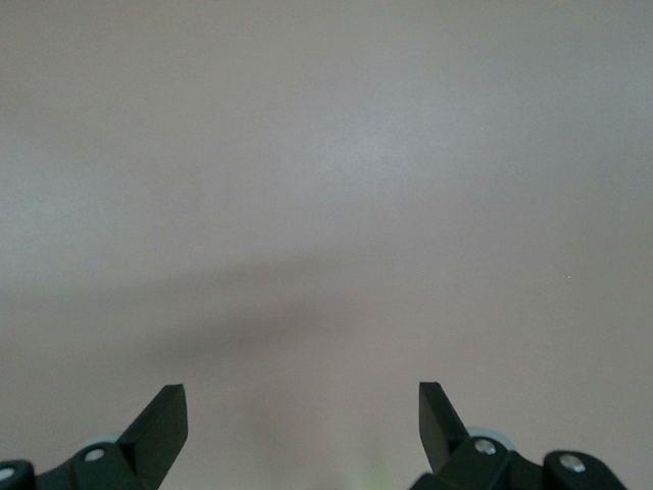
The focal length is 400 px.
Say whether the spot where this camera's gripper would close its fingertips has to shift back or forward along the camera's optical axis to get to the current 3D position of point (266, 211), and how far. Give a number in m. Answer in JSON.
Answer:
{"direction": "forward", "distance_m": 0.469}

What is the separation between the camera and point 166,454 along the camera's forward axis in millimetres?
139

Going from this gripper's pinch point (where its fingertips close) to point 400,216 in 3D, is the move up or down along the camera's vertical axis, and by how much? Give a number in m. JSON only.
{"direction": "up", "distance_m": 0.107}

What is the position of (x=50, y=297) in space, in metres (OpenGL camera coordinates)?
(-0.463, -0.085, -0.650)

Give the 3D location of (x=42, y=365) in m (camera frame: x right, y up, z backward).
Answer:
(-0.491, -0.204, -0.669)

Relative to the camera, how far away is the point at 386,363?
2.185ft

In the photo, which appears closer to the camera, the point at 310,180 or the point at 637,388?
the point at 310,180

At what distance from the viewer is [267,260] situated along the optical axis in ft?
2.109

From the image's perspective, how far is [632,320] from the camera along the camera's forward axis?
2.151ft

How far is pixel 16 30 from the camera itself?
597 mm

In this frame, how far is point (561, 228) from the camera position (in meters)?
0.636

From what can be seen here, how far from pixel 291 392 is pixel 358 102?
48.9 cm

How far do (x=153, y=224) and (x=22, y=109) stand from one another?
0.265m

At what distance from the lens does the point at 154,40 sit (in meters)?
0.599

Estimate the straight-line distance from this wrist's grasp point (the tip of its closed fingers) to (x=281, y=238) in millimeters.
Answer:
485

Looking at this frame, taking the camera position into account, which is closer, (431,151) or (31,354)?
(431,151)

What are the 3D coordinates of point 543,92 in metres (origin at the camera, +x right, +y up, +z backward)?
(0.333, 0.240, -0.609)

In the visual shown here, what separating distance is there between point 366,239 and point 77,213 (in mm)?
470

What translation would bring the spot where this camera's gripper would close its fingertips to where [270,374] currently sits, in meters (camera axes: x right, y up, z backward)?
(-0.088, -0.156, -0.504)

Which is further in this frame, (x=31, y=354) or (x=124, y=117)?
(x=31, y=354)

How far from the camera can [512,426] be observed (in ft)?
2.229

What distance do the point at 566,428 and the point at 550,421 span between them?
0.106 feet

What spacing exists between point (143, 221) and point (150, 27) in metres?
0.297

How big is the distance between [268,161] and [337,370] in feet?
1.187

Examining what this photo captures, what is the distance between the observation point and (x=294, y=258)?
0.643 meters
